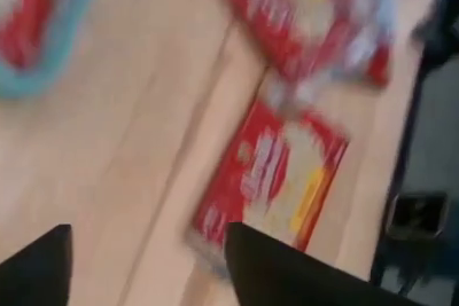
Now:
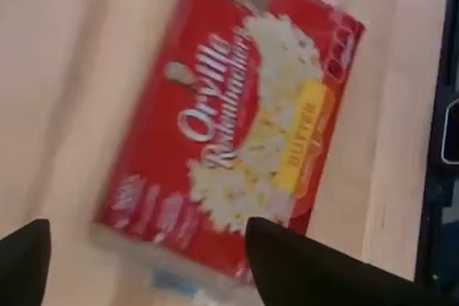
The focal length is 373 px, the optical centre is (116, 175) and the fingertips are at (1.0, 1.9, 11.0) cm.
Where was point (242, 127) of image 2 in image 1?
[274, 189]
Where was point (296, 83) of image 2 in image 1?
[307, 167]
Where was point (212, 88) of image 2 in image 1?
[261, 164]
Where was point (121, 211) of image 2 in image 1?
[205, 226]
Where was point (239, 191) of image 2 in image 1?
[268, 226]
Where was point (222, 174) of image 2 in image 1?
[260, 215]
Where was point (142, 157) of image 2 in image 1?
[218, 196]
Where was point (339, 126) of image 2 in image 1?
[328, 197]
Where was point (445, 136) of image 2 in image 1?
[392, 217]
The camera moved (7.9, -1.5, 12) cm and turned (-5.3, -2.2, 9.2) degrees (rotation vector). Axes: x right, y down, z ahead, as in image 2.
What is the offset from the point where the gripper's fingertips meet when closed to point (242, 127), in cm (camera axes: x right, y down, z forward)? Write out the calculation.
In image 1: (274, 189)
Lens distortion: small
With the camera's turn undone = (274, 189) rotated by (5.3, 2.2, -9.2) degrees = (289, 127)
Disparity in x = 289 − 242 = 47 px
Pixels from centre = 289 − 116 = 173 px
Depth = (focal length × move right − pixels from centre × move ahead) / disparity = (373 × 7.9 − 173 × 12) / 47 = (2946.7 − 2076) / 47 = 870.7 / 47 = 18.5 cm
Right of the camera = (x − centre x) × depth / focal length = (242 − 116) × 18.5 / 373 = 6.2 cm
Down from the camera = (y − centre y) × depth / focal length = (127 − 175) × 18.5 / 373 = -2.4 cm
Offset = (right, down, depth) − fingertips = (6.2, -2.4, 18.5) − (1.0, 1.9, 11.0) = (5.2, -4.3, 7.5) cm
Is that point where the fingertips would close? no
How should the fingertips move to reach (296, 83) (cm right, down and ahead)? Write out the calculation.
In image 1: (307, 167)
Lens distortion: small
With the camera's turn undone = (307, 167) rotated by (5.3, 2.2, -9.2) degrees = (321, 99)
Disparity in x = 321 − 296 = 25 px
Pixels from centre = 321 − 116 = 205 px
Depth = (focal length × move right − pixels from centre × move ahead) / disparity = (373 × 7.9 − 205 × 12) / 25 = (2946.7 − 2460) / 25 = 486.7 / 25 = 19.5 cm
Right of the camera = (x − centre x) × depth / focal length = (296 − 116) × 19.5 / 373 = 9.4 cm
Down from the camera = (y − centre y) × depth / focal length = (83 − 175) × 19.5 / 373 = -4.8 cm
Offset = (right, down, depth) − fingertips = (9.4, -4.8, 19.5) − (1.0, 1.9, 11.0) = (8.4, -6.7, 8.5) cm
Is that point where the fingertips would close? no
